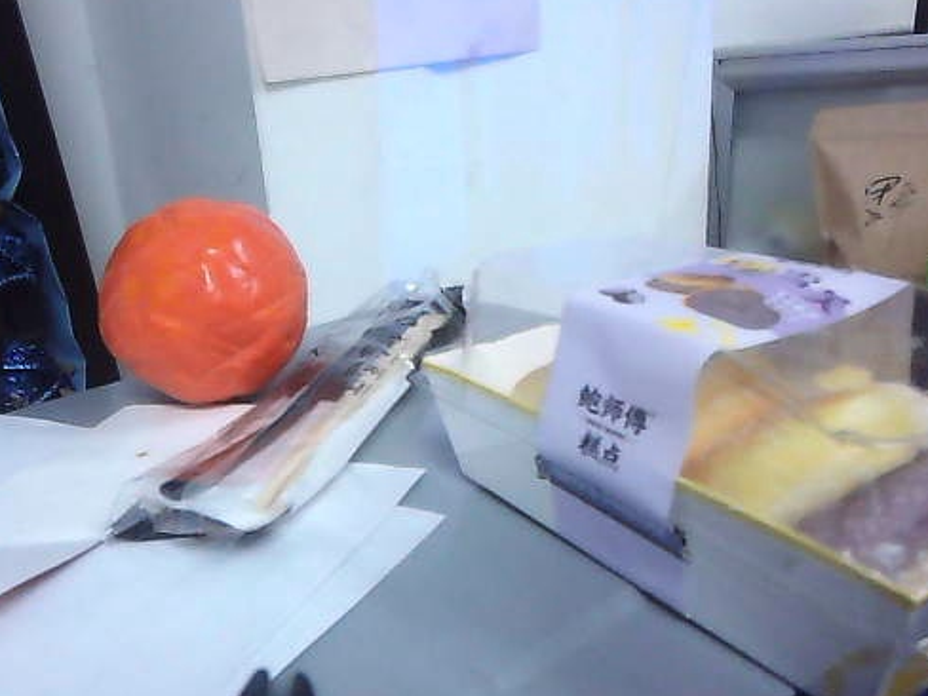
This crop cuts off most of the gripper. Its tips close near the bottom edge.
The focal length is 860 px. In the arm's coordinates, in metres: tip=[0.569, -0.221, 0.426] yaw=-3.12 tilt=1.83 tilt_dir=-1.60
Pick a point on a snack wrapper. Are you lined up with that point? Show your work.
Snack wrapper: pixel (293, 423)
Spot straight below the gripper: below the picture
Error right in the picture ≈ -0.018 m
Error up in the picture ≈ 0.181 m
Picture right, in the arm's axes = (cos(yaw), sin(yaw)) = (cos(-3.12), sin(-3.12)) = (-1.000, -0.022)
Picture up, in the arm's axes = (-sin(yaw), cos(yaw)) = (0.022, -1.000)
Move = error right * picture right + error up * picture up = -0.018 * (-1.000, -0.022) + 0.181 * (0.022, -1.000) = (0.022, -0.181) m
Target = tip + move = (0.569, -0.221) + (0.022, -0.181) = (0.591, -0.402) m
Distance to move = sqrt(0.022^2 + (-0.181)^2) = 0.182 m
Lined up (within 0.02 m)? 0.182 >= 0.02, so no
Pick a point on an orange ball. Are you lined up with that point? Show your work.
Orange ball: pixel (208, 299)
Spot straight below the gripper: below the picture
Error right in the picture ≈ -0.042 m
Error up in the picture ≈ 0.205 m
Picture right, in the arm's axes = (cos(yaw), sin(yaw)) = (cos(-3.12), sin(-3.12)) = (-1.000, -0.022)
Picture up, in the arm's axes = (-sin(yaw), cos(yaw)) = (0.022, -1.000)
Move = error right * picture right + error up * picture up = -0.042 * (-1.000, -0.022) + 0.205 * (0.022, -1.000) = (0.047, -0.204) m
Target = tip + move = (0.569, -0.221) + (0.047, -0.204) = (0.616, -0.425) m
Distance to move = sqrt(0.047^2 + (-0.204)^2) = 0.209 m
Lined up (within 0.02 m)? 0.209 >= 0.02, so no
